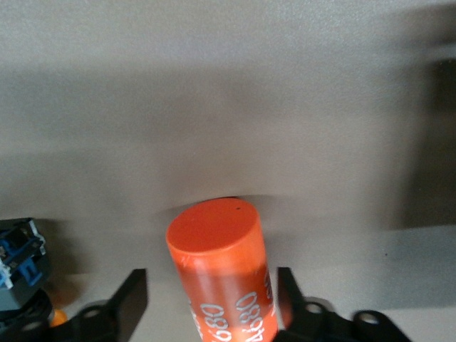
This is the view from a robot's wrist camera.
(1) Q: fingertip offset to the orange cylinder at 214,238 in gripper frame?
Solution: right 0.004 m; up 0.037 m; back 0.038 m
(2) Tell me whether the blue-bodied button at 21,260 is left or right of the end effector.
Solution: left
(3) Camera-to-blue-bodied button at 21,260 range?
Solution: 0.144 m
